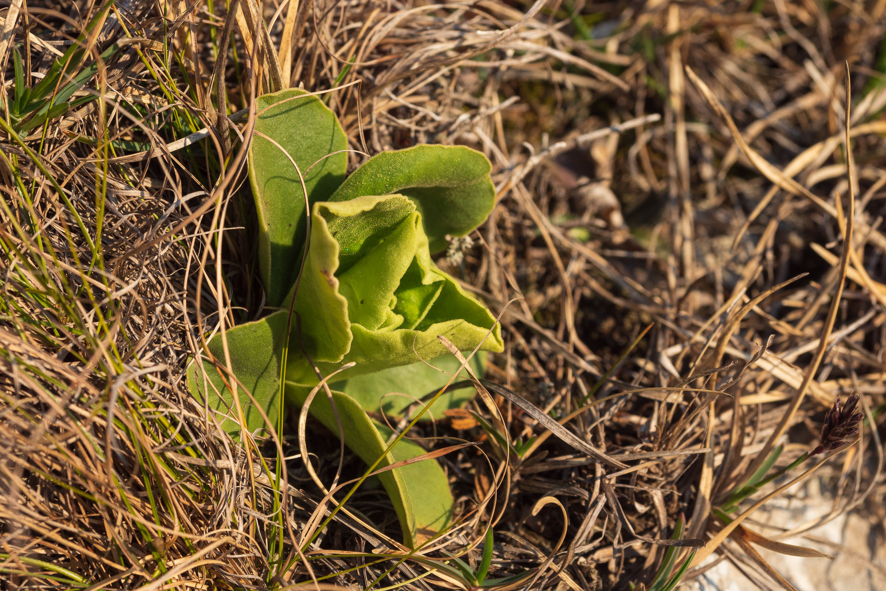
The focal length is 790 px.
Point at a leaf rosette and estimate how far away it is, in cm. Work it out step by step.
Position in the image: (354, 295)
Edge pixels: (330, 111), (408, 543)
Size in pixels = sqrt((408 - 330)**2 + (543 - 111)**2) = 439 px
Actual size ~ 8.5 cm
Depth = focal length * actual size / size in pixels = 790 * 8.5 / 439 = 15.3 cm
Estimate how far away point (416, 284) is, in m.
0.153
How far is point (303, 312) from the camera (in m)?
0.157
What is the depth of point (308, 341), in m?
0.161
